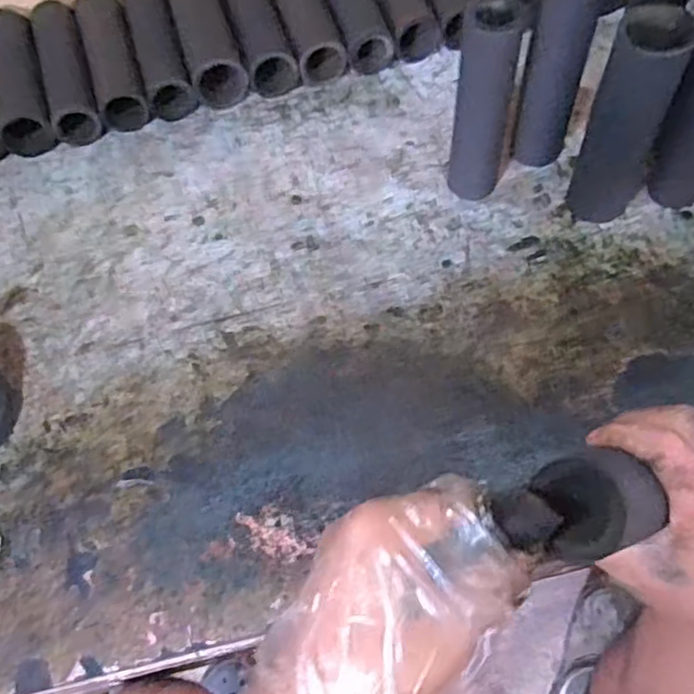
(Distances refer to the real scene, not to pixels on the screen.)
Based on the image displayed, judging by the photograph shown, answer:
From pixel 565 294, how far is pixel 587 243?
0.065 m

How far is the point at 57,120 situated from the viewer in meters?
0.732

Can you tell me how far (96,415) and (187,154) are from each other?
314 mm

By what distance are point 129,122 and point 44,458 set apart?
0.394 m

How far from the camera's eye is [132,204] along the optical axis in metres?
0.702

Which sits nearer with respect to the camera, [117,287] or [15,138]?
[117,287]

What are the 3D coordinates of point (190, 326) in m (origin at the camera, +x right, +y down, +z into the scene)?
(-0.144, -0.017, 0.614)

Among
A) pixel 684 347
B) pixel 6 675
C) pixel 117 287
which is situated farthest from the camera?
pixel 117 287

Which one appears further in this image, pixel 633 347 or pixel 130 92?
pixel 130 92

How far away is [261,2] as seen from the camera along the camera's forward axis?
30.67 inches

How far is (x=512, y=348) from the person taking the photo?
1.915ft

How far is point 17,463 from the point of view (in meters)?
0.546

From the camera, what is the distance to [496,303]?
610mm

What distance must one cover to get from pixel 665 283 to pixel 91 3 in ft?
2.259

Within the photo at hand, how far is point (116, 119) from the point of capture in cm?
74.8

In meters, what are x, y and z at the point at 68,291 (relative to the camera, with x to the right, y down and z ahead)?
(-0.271, -0.051, 0.650)

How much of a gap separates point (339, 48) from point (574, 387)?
1.484 ft

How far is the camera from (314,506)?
0.515m

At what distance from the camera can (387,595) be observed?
24.3 cm

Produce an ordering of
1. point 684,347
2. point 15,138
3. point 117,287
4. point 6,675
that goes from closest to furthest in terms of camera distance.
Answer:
1. point 6,675
2. point 684,347
3. point 117,287
4. point 15,138

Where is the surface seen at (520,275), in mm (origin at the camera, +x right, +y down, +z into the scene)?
(161, -64, 625)

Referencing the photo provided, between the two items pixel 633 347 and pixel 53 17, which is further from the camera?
pixel 53 17

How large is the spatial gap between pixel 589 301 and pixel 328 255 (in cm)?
24.6
